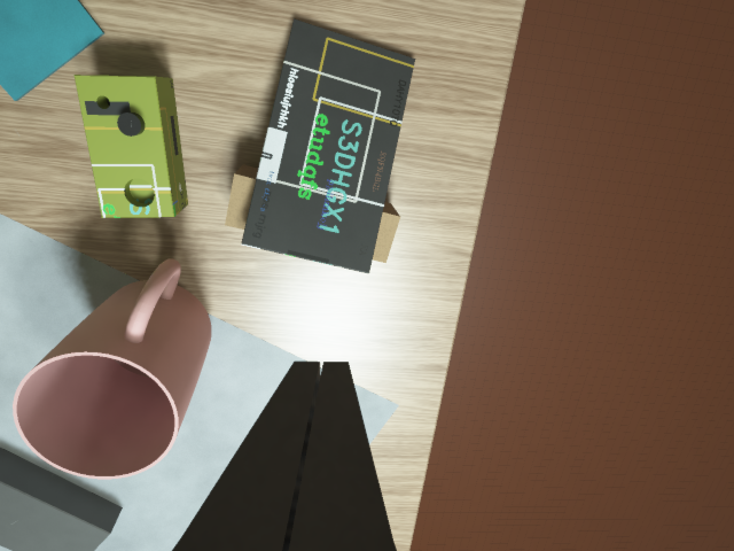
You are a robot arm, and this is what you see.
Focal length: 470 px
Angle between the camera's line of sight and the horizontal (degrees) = 68 degrees
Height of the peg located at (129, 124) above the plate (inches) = 0.3 inches
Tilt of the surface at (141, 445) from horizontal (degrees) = 90 degrees
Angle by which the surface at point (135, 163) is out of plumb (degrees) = 90 degrees
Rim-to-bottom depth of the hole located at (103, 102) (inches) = 0.6 inches
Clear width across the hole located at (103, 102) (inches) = 0.3 inches
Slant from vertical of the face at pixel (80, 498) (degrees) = 0 degrees
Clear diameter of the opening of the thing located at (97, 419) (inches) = 3.2 inches
